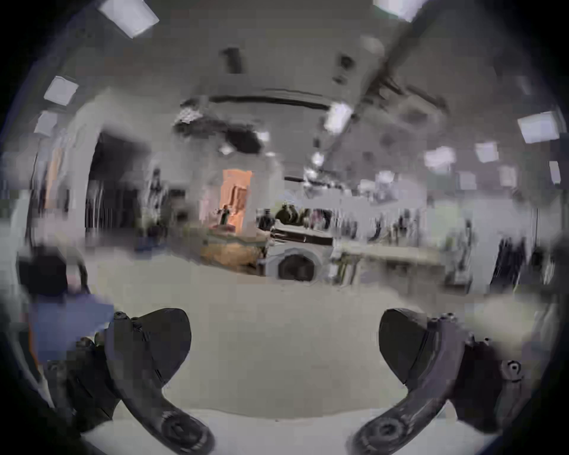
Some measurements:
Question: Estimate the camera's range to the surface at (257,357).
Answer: The surface at (257,357) sits 409 mm from the camera.

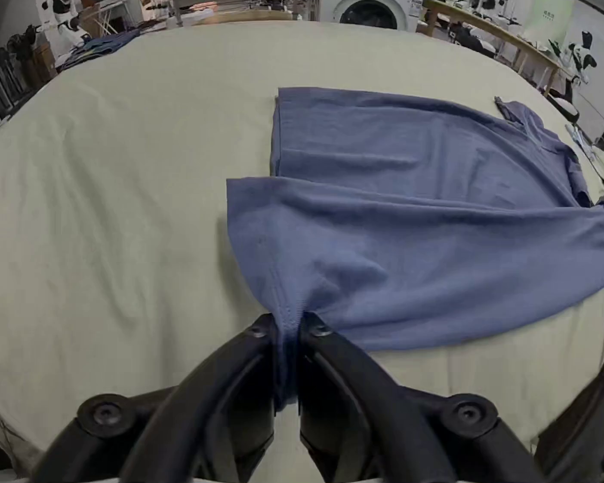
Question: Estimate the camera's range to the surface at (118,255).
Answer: The surface at (118,255) sits 166 mm from the camera.

